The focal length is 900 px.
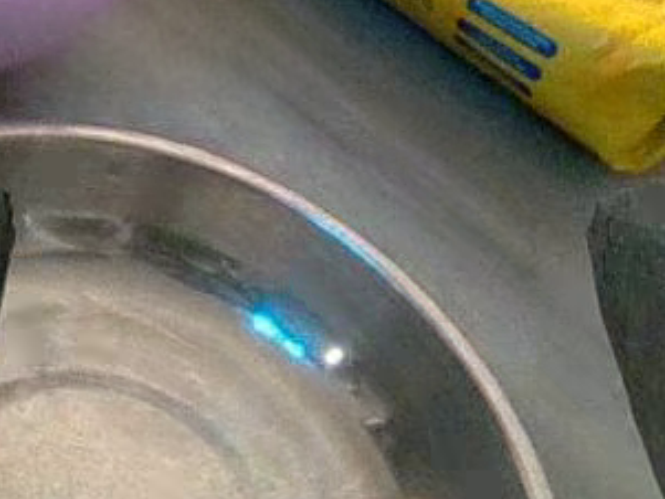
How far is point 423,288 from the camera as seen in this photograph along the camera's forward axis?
0.239 meters

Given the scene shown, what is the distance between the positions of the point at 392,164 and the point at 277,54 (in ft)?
0.182

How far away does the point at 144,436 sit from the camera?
17.1cm

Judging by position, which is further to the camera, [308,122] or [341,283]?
[308,122]

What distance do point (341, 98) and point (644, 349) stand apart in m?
0.209

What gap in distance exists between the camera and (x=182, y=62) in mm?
267

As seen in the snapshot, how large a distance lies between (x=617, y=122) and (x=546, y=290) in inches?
2.47

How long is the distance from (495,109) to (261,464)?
0.186 m

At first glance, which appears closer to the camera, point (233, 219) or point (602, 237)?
point (602, 237)

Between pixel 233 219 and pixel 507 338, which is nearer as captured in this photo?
pixel 233 219

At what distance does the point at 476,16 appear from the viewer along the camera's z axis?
28.8cm

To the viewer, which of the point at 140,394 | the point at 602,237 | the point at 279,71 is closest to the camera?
the point at 602,237

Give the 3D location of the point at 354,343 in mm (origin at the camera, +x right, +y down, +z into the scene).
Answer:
(4, 19, 189)

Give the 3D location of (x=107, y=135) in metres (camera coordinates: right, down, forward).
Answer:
(-0.048, -0.024, 0.186)

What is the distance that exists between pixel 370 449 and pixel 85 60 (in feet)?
0.457

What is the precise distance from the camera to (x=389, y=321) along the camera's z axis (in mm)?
187

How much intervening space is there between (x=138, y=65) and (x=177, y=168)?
0.265ft

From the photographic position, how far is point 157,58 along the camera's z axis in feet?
0.864

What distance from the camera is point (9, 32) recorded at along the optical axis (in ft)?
0.608

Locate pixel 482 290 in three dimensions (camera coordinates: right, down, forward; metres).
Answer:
(0.040, 0.011, 0.250)

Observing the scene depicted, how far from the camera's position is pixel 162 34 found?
273 millimetres

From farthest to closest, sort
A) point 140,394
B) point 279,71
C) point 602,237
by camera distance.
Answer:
point 279,71 > point 140,394 > point 602,237

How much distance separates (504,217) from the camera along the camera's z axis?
0.278 metres
